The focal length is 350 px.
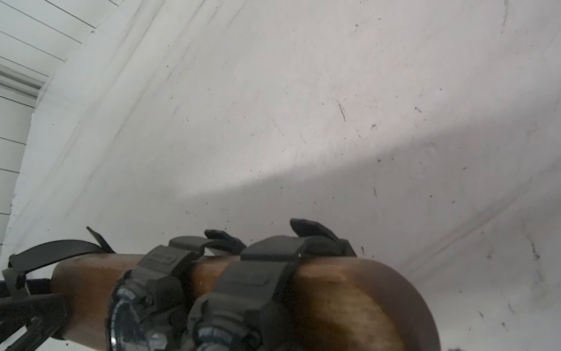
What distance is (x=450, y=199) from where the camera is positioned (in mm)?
165

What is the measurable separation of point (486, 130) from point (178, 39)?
0.38 m

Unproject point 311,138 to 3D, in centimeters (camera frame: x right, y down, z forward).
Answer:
(2.1, -2.3, 23.5)

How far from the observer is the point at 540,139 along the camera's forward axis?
14.4cm

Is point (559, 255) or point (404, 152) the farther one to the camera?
point (404, 152)

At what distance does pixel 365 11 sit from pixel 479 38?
0.08 m

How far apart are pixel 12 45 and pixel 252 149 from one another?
70.4cm

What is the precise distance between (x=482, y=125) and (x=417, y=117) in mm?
34

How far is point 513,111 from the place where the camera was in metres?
0.15

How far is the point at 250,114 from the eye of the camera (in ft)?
0.95

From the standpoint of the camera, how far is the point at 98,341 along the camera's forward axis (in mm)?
214

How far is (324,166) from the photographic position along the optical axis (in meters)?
0.22

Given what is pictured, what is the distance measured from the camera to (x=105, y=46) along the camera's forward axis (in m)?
0.65

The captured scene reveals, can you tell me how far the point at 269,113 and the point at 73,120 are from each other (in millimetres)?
522

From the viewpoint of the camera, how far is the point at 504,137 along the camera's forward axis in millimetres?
154

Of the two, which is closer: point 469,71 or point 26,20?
point 469,71

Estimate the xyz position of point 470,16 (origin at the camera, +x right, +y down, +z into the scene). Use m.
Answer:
(0.105, -0.081, 0.181)

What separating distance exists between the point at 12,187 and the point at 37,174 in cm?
12.0

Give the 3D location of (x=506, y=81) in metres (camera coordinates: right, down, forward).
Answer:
(0.110, -0.042, 0.159)

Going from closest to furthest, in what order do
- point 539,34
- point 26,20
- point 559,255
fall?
point 559,255 → point 539,34 → point 26,20

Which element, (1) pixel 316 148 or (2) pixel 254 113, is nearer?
(1) pixel 316 148

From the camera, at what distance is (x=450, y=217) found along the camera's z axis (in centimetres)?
16.4

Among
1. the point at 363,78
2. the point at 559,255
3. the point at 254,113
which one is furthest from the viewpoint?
the point at 254,113
